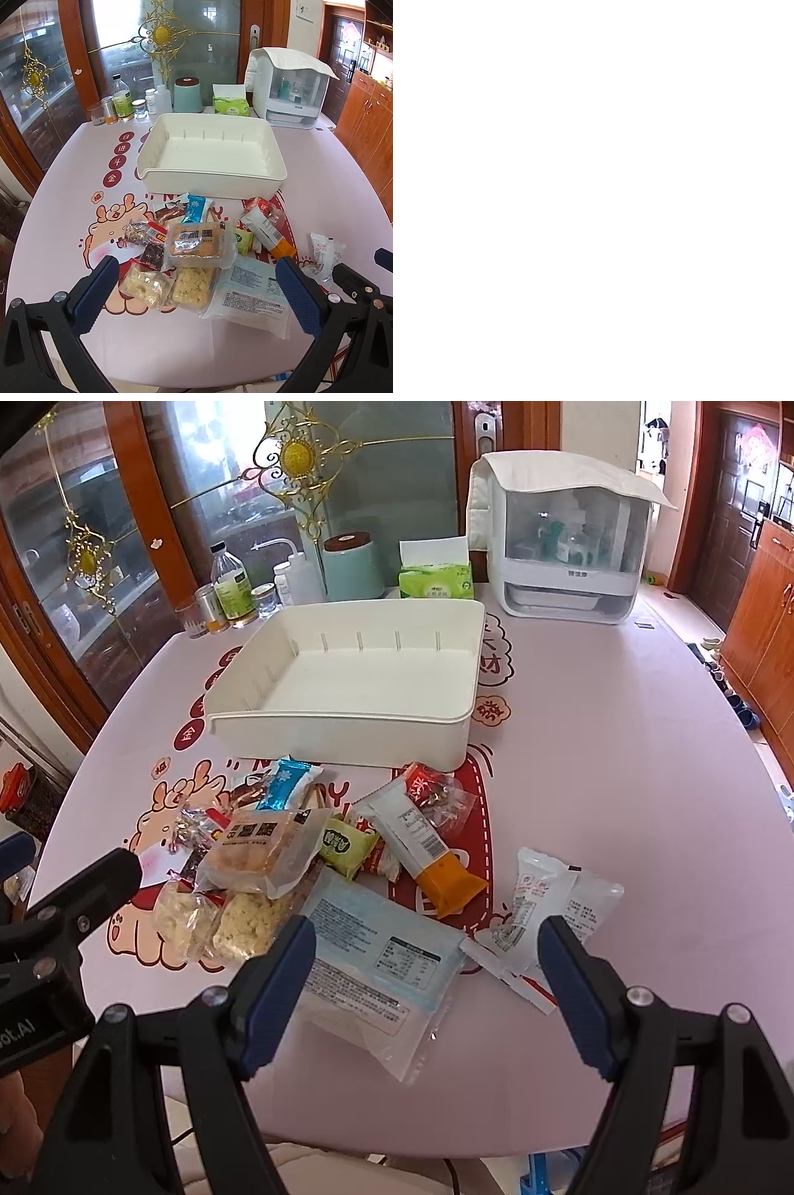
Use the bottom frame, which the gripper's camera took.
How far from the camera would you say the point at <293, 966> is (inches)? 3.8
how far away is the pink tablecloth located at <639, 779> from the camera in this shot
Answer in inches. 13.8
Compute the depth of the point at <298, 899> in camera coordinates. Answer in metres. 0.311
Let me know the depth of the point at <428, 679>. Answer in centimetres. 48.0
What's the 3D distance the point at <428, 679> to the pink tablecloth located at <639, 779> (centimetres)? 29.4
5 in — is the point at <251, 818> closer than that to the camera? no
